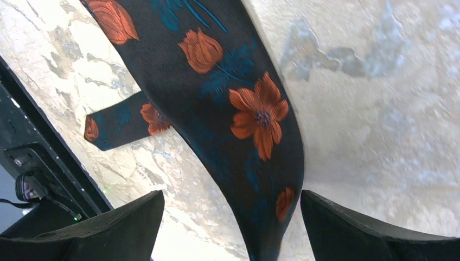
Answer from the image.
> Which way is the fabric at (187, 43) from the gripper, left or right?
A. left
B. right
A.
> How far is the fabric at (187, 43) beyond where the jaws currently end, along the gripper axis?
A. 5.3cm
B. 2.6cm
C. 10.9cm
B.
